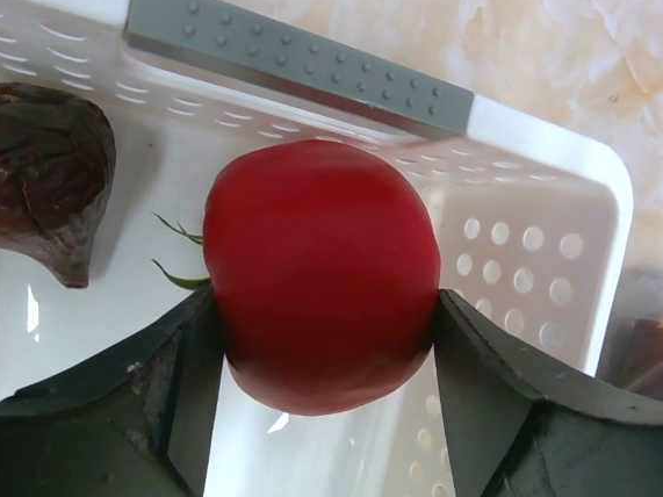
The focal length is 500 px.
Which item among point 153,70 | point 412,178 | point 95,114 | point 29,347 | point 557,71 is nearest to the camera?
point 153,70

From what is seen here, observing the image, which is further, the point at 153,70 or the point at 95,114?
the point at 95,114

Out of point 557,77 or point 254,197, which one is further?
point 557,77

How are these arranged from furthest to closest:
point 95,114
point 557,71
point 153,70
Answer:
point 557,71, point 95,114, point 153,70

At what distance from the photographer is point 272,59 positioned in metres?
0.102

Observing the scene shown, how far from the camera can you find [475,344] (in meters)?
0.102

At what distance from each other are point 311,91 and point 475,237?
0.112m

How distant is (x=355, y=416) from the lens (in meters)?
0.216

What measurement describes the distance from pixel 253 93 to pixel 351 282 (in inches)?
2.04

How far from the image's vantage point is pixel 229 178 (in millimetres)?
132

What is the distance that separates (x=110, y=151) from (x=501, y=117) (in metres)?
0.105

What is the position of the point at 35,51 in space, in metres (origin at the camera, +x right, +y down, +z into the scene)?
(-0.071, -0.047, 0.117)

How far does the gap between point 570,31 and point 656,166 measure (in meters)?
0.094

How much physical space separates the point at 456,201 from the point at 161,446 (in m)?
0.155

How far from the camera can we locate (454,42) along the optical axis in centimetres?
21.3

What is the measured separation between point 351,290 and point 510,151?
0.056 meters

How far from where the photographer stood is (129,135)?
167 millimetres

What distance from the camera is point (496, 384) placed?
3.52 inches

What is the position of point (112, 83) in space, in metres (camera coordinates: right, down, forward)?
(-0.060, -0.045, 0.135)

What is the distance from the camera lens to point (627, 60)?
0.832ft

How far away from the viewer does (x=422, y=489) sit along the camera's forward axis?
0.667 feet

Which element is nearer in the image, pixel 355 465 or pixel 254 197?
pixel 254 197

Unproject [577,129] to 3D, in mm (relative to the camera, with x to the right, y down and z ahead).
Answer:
(122, -59, 247)
